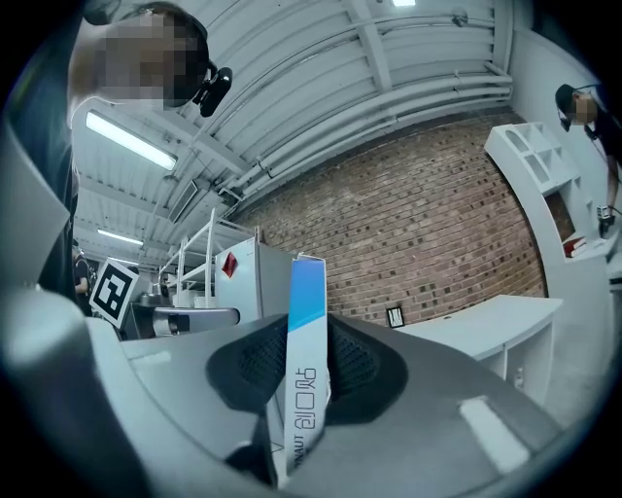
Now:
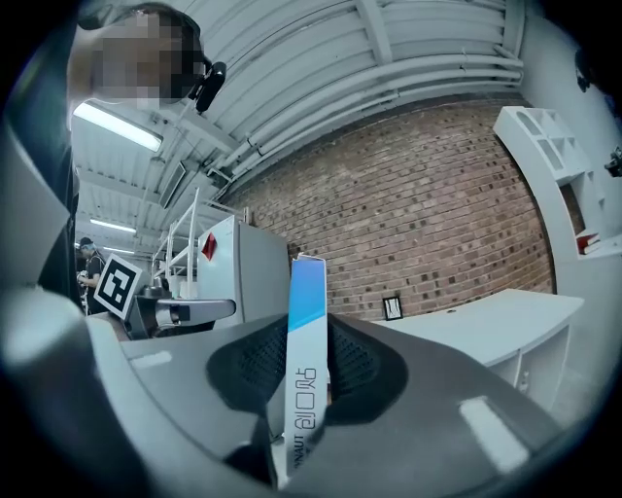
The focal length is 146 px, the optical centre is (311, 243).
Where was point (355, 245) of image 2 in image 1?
[360, 262]
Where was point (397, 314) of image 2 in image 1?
[400, 322]
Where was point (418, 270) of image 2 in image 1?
[417, 283]
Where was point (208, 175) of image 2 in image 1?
[219, 194]
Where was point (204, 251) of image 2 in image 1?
[224, 269]
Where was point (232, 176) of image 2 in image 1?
[242, 195]
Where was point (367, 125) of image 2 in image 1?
[369, 150]
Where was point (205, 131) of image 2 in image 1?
[218, 153]
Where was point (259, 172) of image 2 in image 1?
[268, 192]
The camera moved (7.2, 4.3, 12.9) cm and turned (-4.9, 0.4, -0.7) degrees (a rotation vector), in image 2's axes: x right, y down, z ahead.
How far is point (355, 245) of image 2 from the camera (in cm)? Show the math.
In image 1: (360, 262)
Lens distortion: small
Without the rotation = (360, 262) rotated by (4.9, -0.4, 0.7) degrees = (358, 250)
Disparity in y = 250 − 245 = 5 px, too small to triangulate
Depth by eye ≈ 106.8 cm
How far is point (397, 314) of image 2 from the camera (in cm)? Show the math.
In image 1: (400, 322)
Lens distortion: too large to triangulate
Depth by eye ≈ 82.2 cm
